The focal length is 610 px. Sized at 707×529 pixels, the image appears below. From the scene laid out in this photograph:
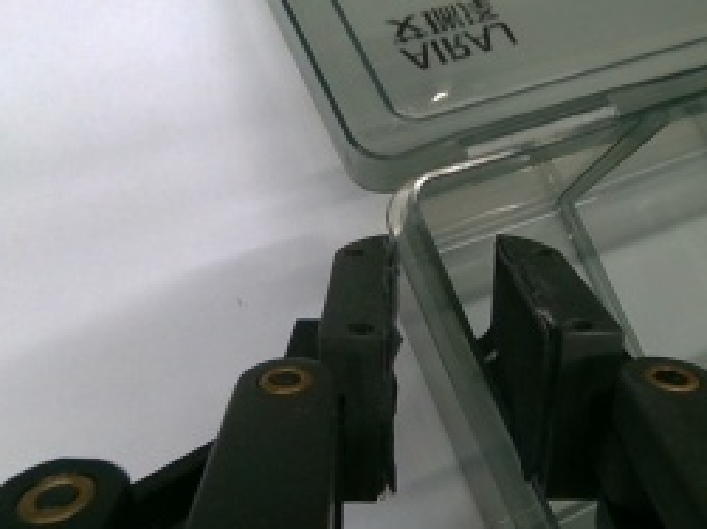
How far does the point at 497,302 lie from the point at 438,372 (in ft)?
0.119

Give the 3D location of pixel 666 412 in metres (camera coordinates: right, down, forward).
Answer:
(0.034, 0.016, 0.064)

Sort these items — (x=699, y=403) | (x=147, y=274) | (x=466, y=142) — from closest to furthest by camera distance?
(x=699, y=403) < (x=466, y=142) < (x=147, y=274)

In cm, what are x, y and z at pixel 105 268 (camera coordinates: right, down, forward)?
(-5.1, 0.1, 13.0)

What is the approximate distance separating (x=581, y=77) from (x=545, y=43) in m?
0.011

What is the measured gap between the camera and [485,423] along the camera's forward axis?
0.082 metres

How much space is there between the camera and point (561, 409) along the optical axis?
0.076 metres

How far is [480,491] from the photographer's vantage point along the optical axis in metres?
0.122

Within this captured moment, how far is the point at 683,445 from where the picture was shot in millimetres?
59

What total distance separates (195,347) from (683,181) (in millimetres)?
124

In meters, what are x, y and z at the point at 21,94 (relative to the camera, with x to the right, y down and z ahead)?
(-0.071, -0.037, 0.139)

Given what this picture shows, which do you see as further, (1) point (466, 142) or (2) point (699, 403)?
(1) point (466, 142)

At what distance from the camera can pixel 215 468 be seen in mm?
57

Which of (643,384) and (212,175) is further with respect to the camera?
(212,175)

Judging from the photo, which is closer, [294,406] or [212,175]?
[294,406]

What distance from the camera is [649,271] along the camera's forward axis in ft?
0.466

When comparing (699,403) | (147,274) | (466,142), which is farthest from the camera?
(147,274)

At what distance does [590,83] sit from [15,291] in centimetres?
12.8

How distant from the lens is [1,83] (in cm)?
13.9

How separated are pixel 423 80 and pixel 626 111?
41 mm

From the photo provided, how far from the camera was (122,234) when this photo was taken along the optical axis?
0.132 metres

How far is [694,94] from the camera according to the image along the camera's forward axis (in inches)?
4.39

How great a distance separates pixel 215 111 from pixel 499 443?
0.100 m
